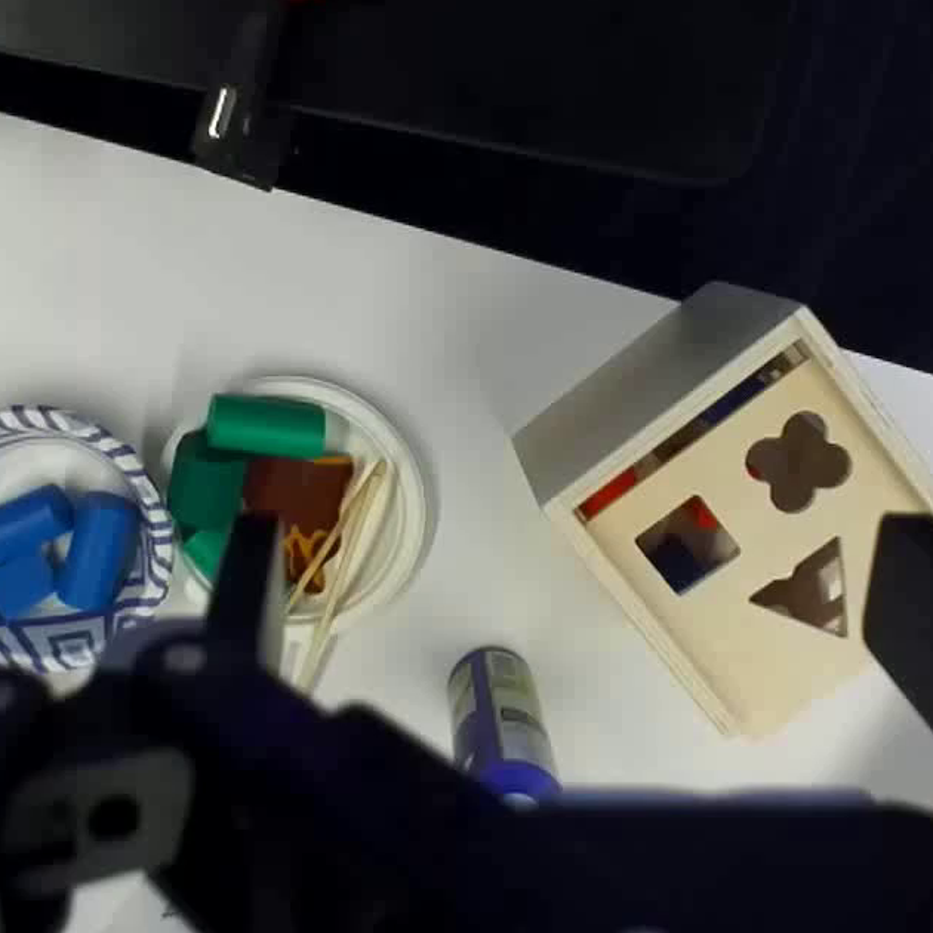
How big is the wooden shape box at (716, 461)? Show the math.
Real span ~ 19.1 cm
Edge pixels: (628, 347), (867, 655)
Span in pixels = sqrt((867 - 628)**2 + (655 - 347)**2) = 390 px
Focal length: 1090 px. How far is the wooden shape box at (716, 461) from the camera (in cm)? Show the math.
Depth = focal length * real span / span in pixels = 1090 * 19.1 / 390 = 53.4 cm
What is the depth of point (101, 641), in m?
0.61
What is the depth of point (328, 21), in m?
0.42
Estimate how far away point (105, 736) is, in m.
0.11
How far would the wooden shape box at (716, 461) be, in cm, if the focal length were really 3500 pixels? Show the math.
Depth = focal length * real span / span in pixels = 3500 * 19.1 / 390 = 171.4 cm
